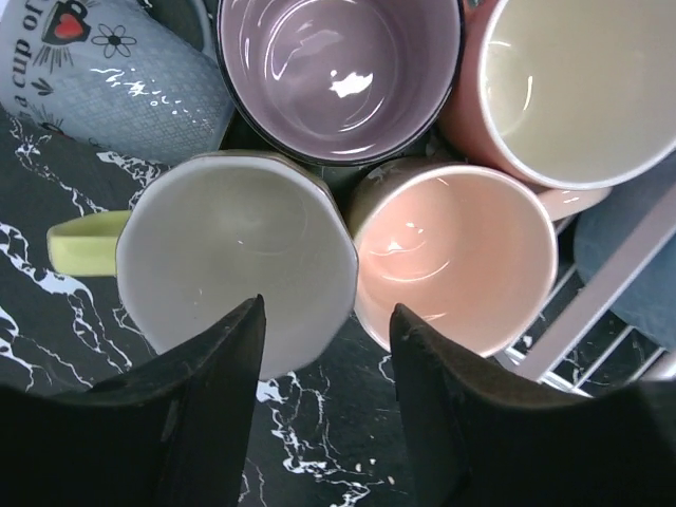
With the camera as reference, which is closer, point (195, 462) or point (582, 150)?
point (195, 462)

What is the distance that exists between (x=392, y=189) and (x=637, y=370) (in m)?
0.26

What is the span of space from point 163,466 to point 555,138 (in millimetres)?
194

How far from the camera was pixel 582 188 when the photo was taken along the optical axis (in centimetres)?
14.6

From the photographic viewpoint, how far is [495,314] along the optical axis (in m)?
0.19

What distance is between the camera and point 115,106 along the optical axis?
0.17 meters

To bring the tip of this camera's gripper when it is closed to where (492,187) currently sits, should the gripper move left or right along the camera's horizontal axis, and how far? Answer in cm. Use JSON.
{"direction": "right", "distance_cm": 6.8}

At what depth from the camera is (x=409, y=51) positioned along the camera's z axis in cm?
18.6

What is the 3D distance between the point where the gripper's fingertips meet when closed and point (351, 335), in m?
0.13

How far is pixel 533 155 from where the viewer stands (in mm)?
184

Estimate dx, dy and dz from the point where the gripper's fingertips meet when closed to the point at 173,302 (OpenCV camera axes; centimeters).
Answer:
(-6.3, 0.0, 2.3)

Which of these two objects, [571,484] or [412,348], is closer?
[571,484]

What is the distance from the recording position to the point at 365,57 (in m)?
0.20

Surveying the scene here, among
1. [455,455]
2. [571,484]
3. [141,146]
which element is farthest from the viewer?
[141,146]

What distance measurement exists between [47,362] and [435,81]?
29.2 cm

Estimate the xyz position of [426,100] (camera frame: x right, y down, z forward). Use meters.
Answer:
(0.037, -0.060, 0.160)

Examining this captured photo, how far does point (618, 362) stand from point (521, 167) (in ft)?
0.74

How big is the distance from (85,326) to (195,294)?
5.22 inches

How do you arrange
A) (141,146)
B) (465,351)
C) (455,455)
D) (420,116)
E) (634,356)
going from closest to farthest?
(455,455)
(465,351)
(420,116)
(141,146)
(634,356)

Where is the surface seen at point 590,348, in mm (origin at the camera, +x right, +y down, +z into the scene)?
(182, 64, 285)

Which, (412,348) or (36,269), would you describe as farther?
(36,269)

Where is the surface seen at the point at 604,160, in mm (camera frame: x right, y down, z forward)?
(103, -36, 154)

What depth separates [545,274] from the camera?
0.563 ft

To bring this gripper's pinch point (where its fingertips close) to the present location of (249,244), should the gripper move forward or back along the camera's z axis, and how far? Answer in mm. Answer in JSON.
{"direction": "forward", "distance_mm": 62}

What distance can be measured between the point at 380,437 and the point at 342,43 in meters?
0.26

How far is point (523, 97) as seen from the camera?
0.21 metres

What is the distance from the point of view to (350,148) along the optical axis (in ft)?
0.53
